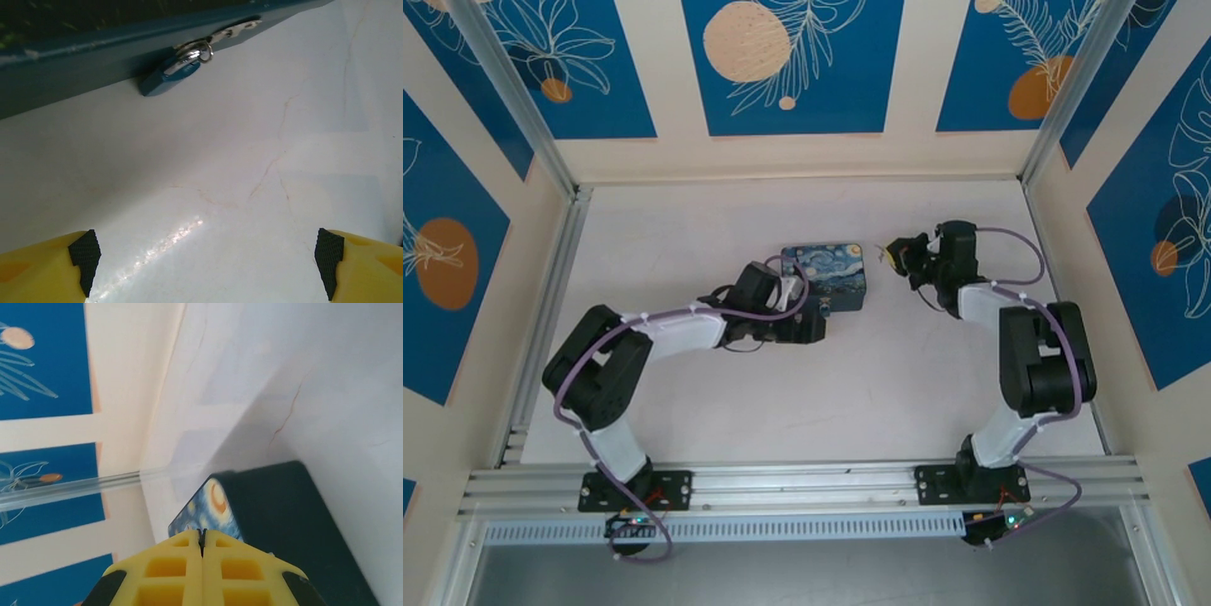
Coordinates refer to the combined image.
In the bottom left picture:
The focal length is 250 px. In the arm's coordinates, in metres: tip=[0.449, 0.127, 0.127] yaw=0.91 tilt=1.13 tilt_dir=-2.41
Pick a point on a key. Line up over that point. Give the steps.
Key: pixel (202, 535)
Spot straight below the gripper: (383, 487)
Gap right in the picture ≈ 0.006 m (measured parallel to the ground, though from here the point appears left of the landing spot)
Gap up in the picture ≈ 0.009 m (measured parallel to the ground, though from here the point appears below the landing spot)
Picture right, in the arm's axes = (cos(yaw), sin(yaw)) = (cos(0.91), sin(0.91)) = (0.614, 0.790)
Picture up, in the arm's axes = (-sin(yaw), cos(yaw)) = (-0.790, 0.614)
Move = gap right × picture right + gap up × picture up = 0.006 × (0.614, 0.790) + 0.009 × (-0.790, 0.614) = (-0.003, 0.010) m
Goal = tip + move = (0.449, 0.127) + (-0.003, 0.010) = (0.446, 0.137) m
Distance to move = √((-0.003)² + 0.010²) = 0.010 m
Lined up already (within 0.02 m)? 0.010 < 0.02, so yes
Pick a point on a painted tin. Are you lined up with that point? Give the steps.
Painted tin: pixel (210, 505)
Spot straight below the gripper: (383, 487)
Gap right in the picture ≈ -0.069 m
Gap up in the picture ≈ -0.028 m
Picture right, in the arm's axes = (cos(yaw), sin(yaw)) = (cos(0.91), sin(0.91)) = (0.614, 0.790)
Picture up, in the arm's axes = (-sin(yaw), cos(yaw)) = (-0.790, 0.614)
Move = gap right × picture right + gap up × picture up = -0.069 × (0.614, 0.790) + (-0.028) × (-0.790, 0.614) = (-0.020, -0.072) m
Goal = tip + move = (0.449, 0.127) + (-0.020, -0.072) = (0.429, 0.055) m
Distance to move = √((-0.020)² + (-0.072)²) = 0.075 m
Lined up (within 0.02 m)? 0.075 ≥ 0.02, so no
